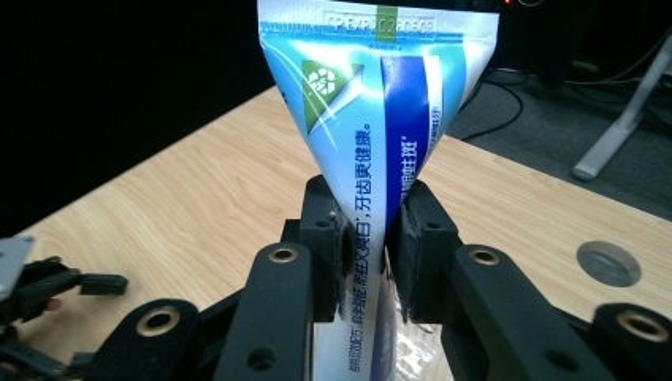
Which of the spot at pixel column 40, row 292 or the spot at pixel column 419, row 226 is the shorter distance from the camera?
The spot at pixel column 419, row 226.
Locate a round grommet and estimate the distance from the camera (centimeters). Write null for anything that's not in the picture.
column 606, row 262, 32.8 cm
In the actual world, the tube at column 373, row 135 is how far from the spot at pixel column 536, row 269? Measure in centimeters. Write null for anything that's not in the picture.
31.1 cm.
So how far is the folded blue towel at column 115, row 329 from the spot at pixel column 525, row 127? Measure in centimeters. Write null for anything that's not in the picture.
null
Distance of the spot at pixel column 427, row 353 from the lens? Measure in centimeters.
27.9 cm.
